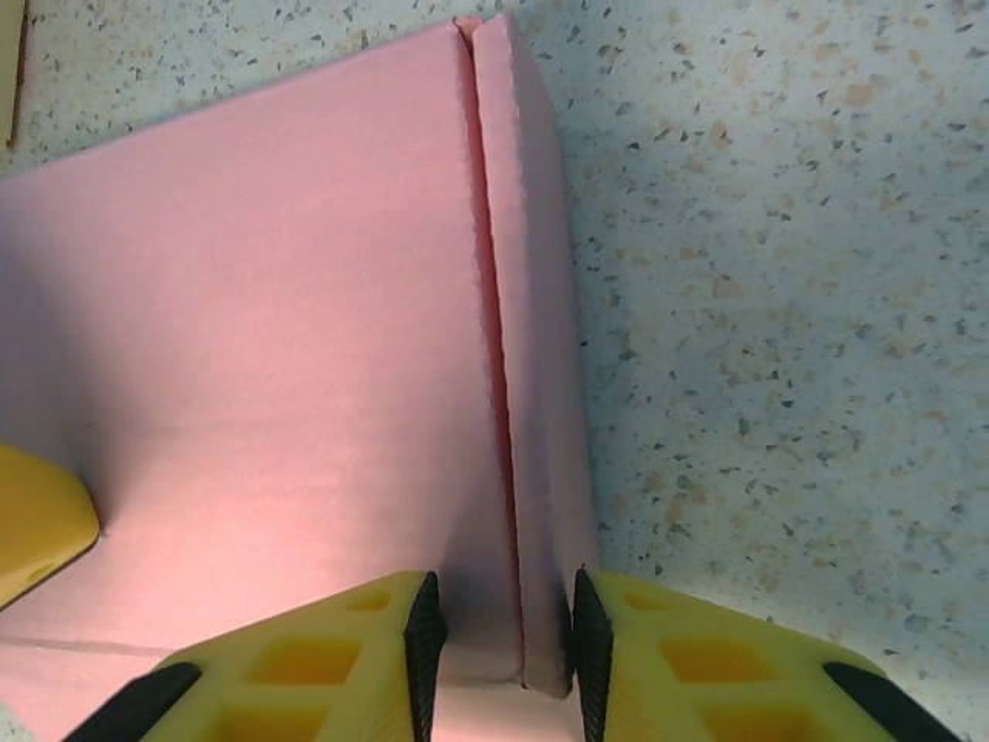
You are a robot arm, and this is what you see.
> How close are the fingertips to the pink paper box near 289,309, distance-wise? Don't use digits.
six centimetres
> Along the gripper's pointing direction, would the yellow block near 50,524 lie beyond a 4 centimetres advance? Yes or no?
no
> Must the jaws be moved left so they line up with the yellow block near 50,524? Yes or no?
yes
